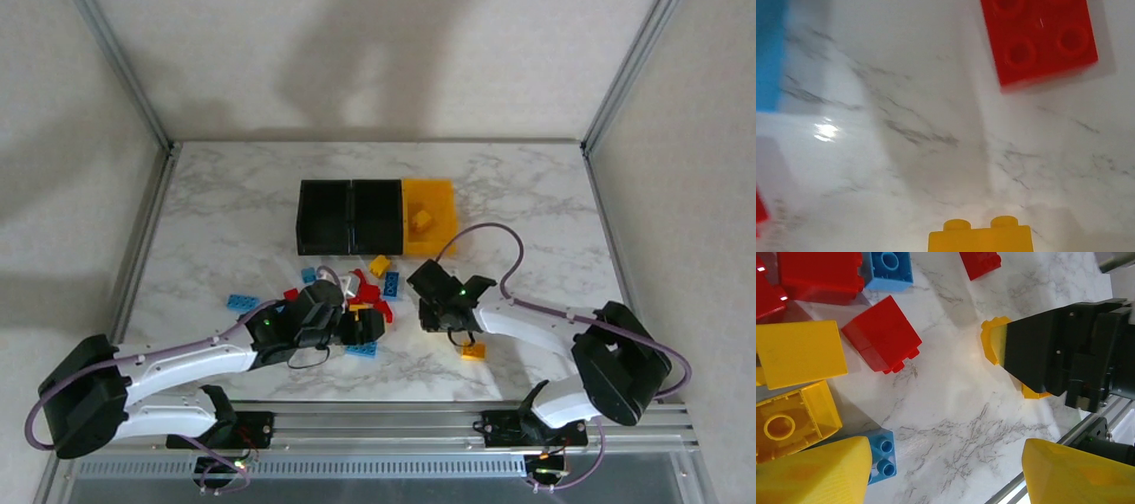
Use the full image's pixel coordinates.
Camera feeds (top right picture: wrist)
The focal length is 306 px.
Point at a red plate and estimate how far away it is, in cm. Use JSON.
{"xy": [1039, 28], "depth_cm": 9.3}
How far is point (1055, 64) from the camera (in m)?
0.095
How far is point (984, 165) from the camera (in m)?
0.119
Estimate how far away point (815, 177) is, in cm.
12.5
